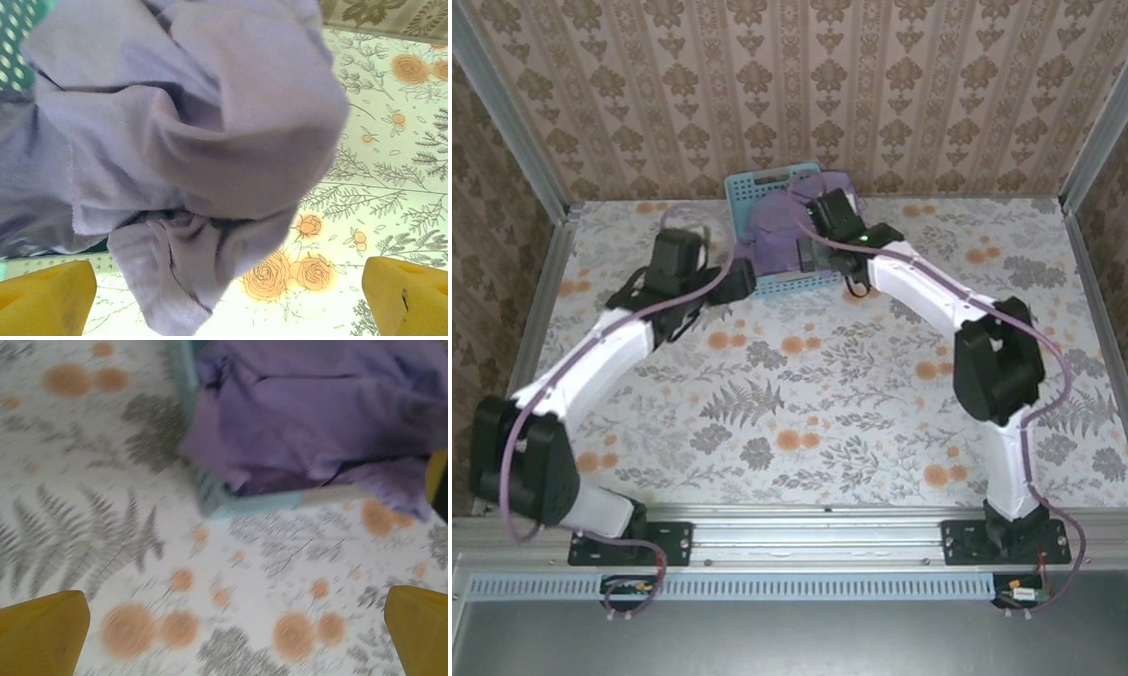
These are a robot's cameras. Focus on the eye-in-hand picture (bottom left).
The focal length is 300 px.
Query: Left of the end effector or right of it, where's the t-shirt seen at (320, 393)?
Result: Right.
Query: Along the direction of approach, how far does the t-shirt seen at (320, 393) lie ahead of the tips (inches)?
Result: Approx. 7.8 inches.
